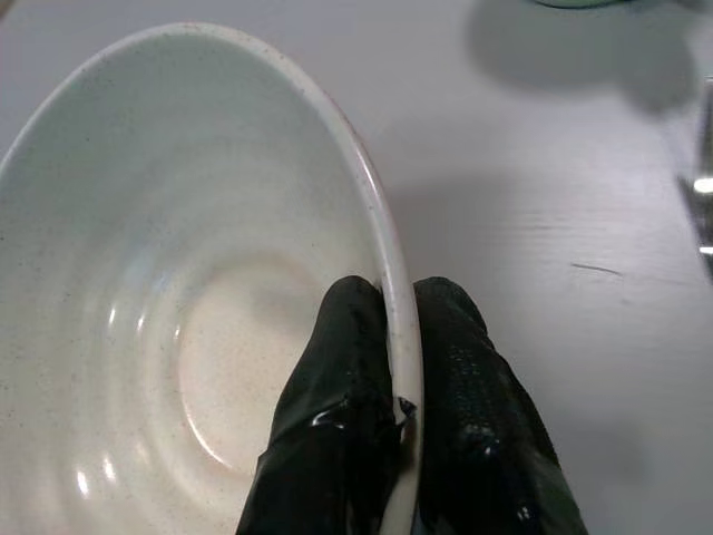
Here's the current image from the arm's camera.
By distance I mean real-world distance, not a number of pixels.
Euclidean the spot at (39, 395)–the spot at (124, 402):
3 cm
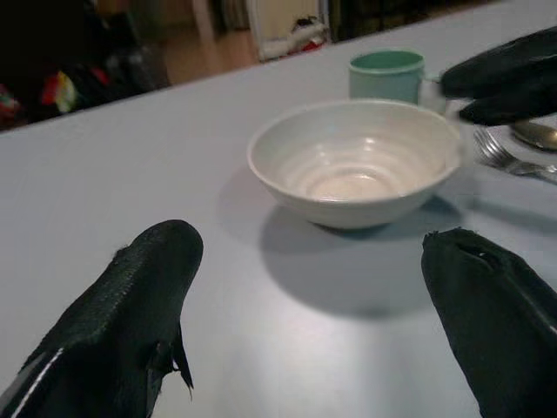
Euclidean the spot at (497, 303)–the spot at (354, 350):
15 cm
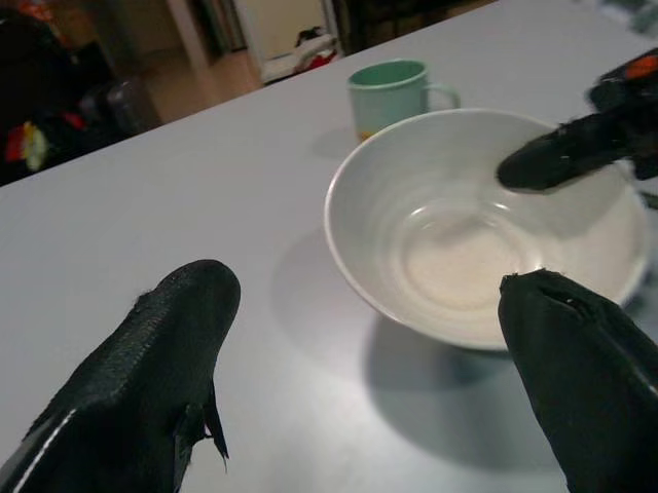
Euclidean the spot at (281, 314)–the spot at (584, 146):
21 cm
